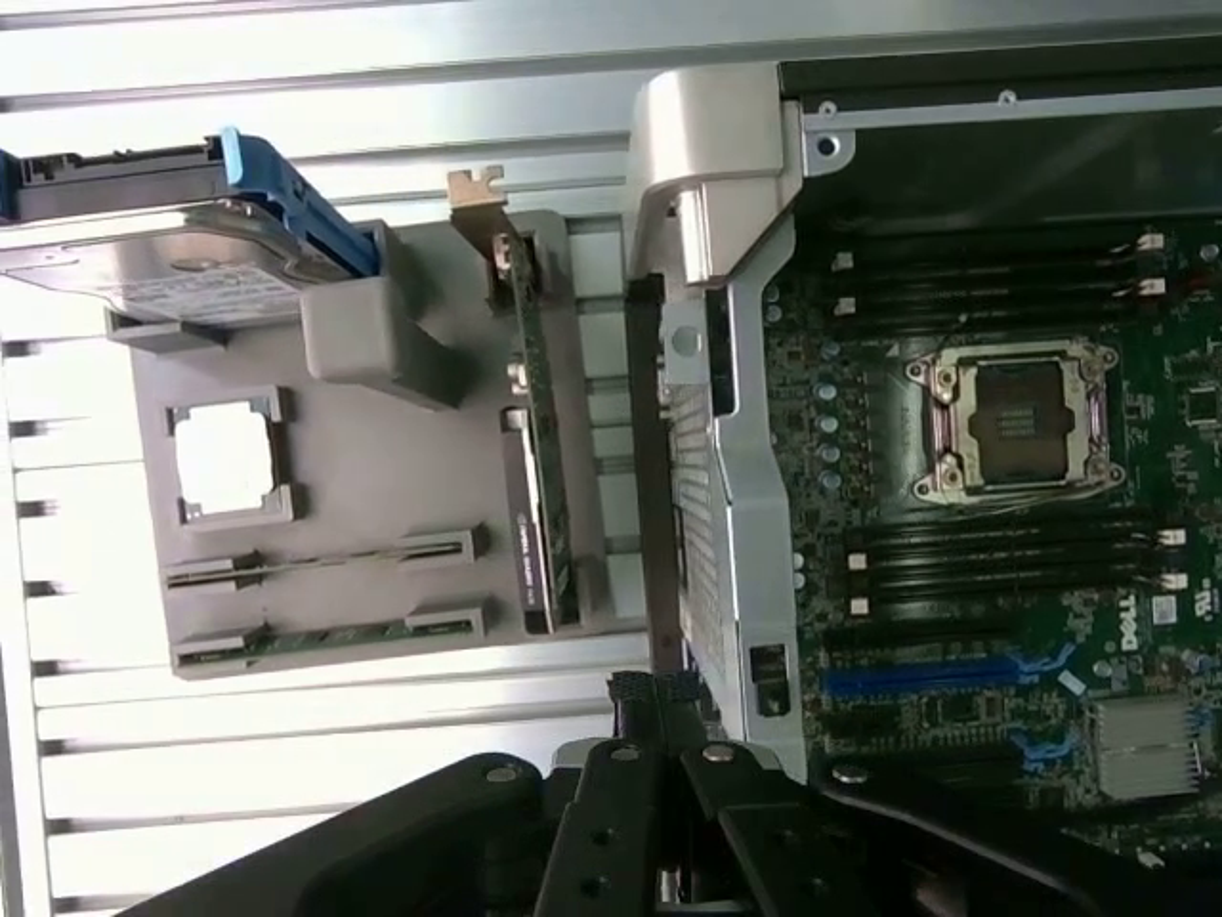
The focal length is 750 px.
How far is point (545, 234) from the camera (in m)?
0.36
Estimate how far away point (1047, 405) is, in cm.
35.3
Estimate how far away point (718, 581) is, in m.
0.23
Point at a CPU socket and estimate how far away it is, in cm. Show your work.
Location: (1016, 411)
Opposite edges: (928, 427), (1105, 416)
Apparent size = √((1105 - 928)² + (427 - 416)²) = 177 px
Actual size ≈ 8.5 cm
Distance = focal length · actual size / apparent size = 750 · 8.5 / 177 = 36.0 cm
